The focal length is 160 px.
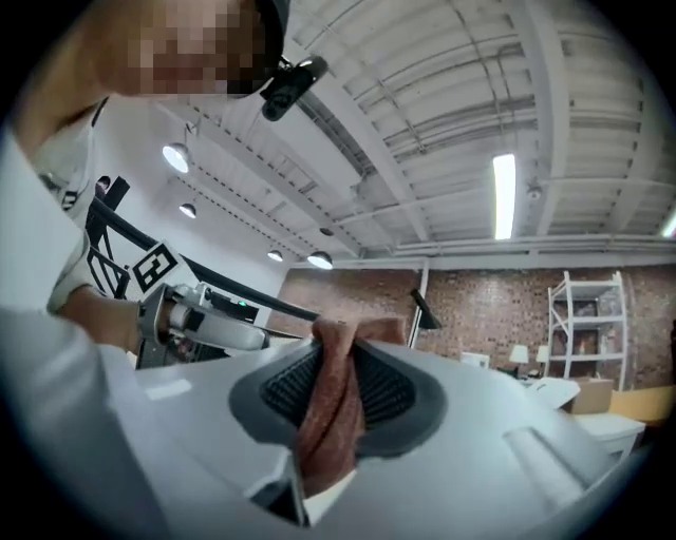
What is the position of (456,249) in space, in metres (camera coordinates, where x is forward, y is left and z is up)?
(2.335, -1.973, 0.243)

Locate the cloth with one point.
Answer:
[332,406]

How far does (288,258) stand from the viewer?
19.965 ft

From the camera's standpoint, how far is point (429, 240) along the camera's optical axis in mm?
2652

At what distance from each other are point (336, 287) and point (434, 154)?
3668 mm

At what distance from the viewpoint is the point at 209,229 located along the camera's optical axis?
4234 millimetres

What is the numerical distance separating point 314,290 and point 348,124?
4.35 meters

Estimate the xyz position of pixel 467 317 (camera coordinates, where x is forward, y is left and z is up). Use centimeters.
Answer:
(206.0, -202.1, -86.4)

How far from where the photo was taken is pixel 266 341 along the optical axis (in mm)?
137

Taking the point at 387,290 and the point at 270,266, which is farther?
the point at 270,266

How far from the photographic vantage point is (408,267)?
318.2cm

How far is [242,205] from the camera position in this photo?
12.777 feet

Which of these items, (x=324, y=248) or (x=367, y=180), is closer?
(x=367, y=180)

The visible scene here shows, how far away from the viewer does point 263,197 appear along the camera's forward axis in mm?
3577

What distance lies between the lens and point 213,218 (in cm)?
430.3

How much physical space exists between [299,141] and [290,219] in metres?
2.72

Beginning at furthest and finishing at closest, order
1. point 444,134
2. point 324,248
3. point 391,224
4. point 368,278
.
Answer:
1. point 324,248
2. point 368,278
3. point 391,224
4. point 444,134

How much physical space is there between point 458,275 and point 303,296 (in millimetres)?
4376
